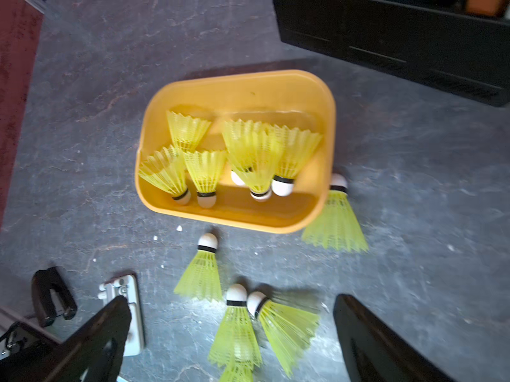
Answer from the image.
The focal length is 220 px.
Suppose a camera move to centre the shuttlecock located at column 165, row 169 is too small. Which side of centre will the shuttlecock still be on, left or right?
Left.

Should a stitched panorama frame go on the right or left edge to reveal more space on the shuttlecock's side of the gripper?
Left.

